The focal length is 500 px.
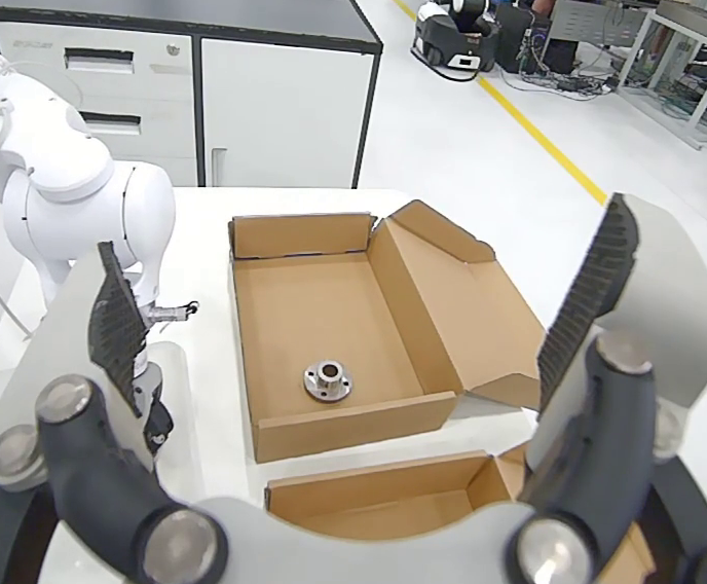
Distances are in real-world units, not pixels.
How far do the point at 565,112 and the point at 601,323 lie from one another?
3.61 m

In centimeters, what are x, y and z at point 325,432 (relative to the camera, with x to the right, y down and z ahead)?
(-3.2, 13.5, 50.8)

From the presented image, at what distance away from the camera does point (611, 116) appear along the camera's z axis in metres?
3.31

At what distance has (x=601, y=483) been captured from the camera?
6.5cm

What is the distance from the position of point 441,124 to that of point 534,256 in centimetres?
112.3

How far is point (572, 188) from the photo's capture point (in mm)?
2460

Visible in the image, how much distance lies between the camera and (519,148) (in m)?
2.68

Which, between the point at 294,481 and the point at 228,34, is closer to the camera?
the point at 294,481

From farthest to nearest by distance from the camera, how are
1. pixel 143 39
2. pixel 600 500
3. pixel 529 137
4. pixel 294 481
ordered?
pixel 529 137 > pixel 143 39 > pixel 294 481 > pixel 600 500

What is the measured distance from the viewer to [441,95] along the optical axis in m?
3.03

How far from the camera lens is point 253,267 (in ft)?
2.33

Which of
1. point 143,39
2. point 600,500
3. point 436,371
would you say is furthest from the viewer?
point 143,39

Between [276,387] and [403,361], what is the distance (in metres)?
0.16

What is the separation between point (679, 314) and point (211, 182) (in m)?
1.15

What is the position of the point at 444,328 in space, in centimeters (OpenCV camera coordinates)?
(10.4, 4.5, 61.4)

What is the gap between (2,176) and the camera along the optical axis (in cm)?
35.3

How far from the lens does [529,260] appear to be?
77.33 inches

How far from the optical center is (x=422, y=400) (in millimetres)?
525

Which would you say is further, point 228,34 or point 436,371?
point 228,34

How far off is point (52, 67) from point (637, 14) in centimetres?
429.3

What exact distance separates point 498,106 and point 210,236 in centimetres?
281.4

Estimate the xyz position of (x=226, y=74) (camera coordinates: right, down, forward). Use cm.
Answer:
(-26.6, -43.2, 95.1)

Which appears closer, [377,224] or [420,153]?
[377,224]
